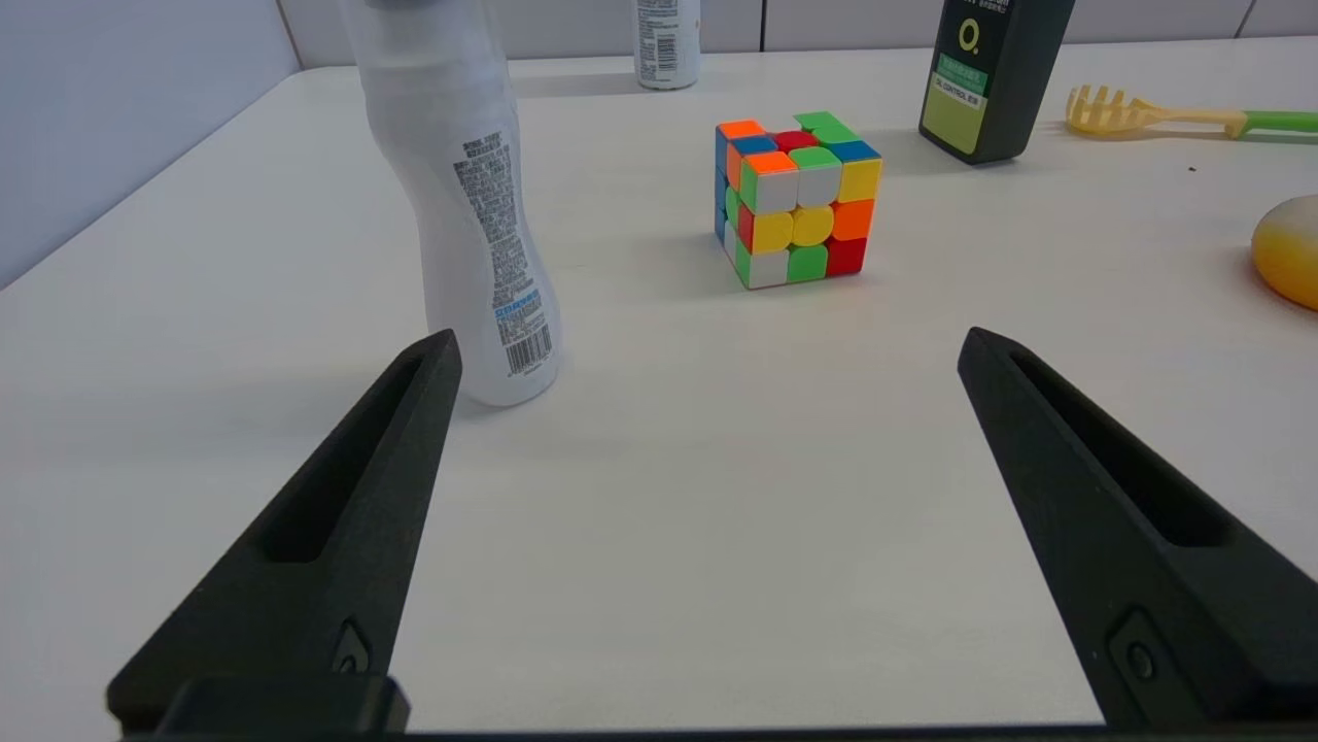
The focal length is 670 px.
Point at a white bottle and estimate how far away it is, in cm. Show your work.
Location: (670, 42)
Edge pixels: (634, 44), (699, 44)
Span in the image = 699 - 634 = 65 px
Physical span ≈ 4.9 cm
Distance from the camera = focal length * physical span / span in the image = 670 * 4.9 / 65 = 50.5 cm
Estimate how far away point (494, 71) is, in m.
0.19
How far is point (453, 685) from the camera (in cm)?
17.2
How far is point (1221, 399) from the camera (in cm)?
24.0
